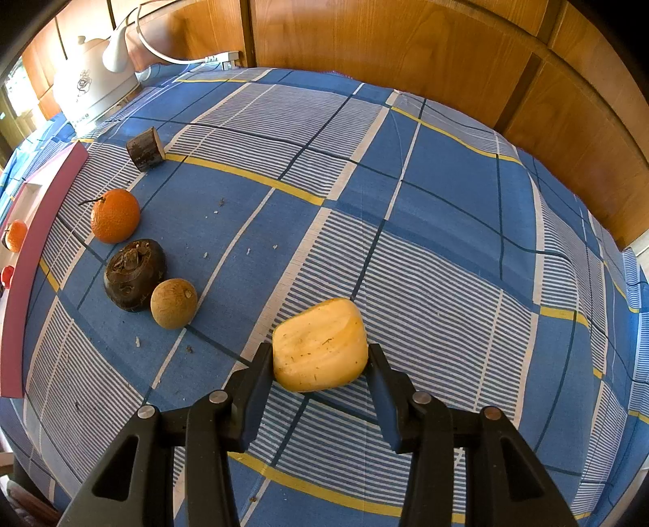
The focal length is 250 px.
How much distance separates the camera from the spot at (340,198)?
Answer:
Approximately 0.160 m
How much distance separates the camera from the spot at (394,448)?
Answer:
Approximately 0.064 m
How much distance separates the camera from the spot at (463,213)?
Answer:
Approximately 0.162 m
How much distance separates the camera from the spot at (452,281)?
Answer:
Approximately 0.141 m
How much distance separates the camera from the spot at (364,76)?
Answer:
Approximately 0.253 m
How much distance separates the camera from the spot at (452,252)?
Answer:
Approximately 0.149 m
